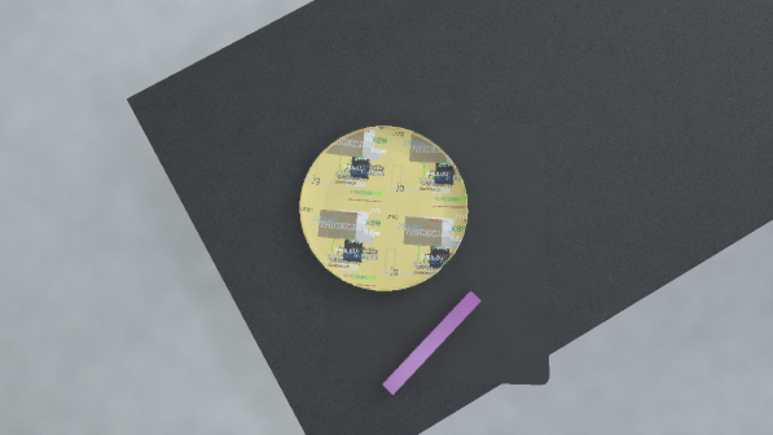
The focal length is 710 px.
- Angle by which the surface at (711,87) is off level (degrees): 0°
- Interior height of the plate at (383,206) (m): 0.015 m
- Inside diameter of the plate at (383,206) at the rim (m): 0.228 m
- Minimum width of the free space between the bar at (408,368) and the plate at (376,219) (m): 0.048 m
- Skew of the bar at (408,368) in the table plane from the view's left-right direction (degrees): 46°
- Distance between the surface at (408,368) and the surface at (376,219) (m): 0.205 m
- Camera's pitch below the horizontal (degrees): 79°
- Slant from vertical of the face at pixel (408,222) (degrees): 90°
